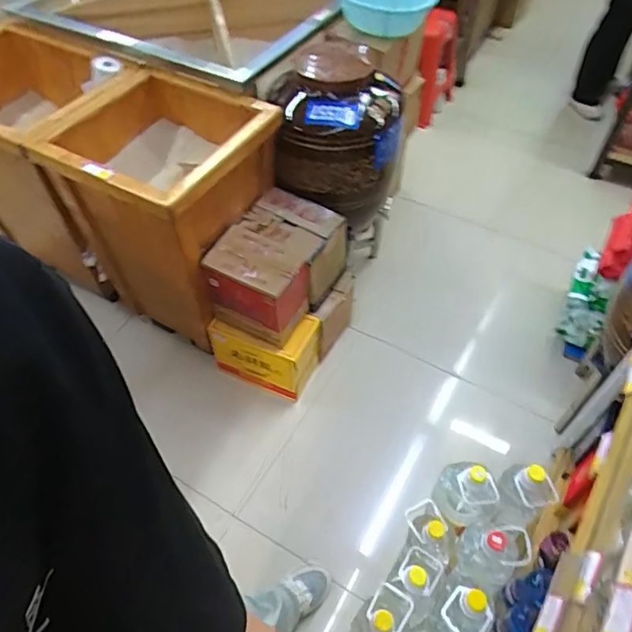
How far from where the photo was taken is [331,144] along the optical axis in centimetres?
154.0

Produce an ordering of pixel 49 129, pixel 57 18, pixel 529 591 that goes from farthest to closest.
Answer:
pixel 57 18 > pixel 49 129 > pixel 529 591

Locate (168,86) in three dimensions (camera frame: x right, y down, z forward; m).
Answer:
(-0.458, -0.714, 1.639)

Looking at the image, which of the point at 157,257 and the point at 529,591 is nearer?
the point at 529,591

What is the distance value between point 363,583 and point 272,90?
5.503 feet

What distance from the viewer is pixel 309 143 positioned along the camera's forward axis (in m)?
1.533

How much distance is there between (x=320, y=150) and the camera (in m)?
1.545

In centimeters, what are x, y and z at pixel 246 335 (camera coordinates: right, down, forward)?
(-21.8, 6.2, 164.6)

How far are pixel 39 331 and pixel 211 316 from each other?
1.422m

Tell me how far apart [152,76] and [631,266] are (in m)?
1.503

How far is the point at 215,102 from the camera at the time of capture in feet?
4.920

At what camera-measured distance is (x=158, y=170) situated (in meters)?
1.616

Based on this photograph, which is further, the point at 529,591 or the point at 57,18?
the point at 57,18

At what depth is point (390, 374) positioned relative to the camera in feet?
6.457

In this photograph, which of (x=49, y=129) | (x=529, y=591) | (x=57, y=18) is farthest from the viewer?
(x=57, y=18)

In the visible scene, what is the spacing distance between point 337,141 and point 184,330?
2.572ft

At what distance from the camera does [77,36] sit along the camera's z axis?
1641 millimetres

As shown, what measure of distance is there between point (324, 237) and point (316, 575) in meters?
0.928

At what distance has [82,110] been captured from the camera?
158.0 centimetres

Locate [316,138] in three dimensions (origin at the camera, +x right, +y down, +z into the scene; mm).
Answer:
(0, -512, 1526)

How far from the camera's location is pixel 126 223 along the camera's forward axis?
4.820 ft

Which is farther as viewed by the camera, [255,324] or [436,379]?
[436,379]

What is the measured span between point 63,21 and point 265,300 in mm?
1165
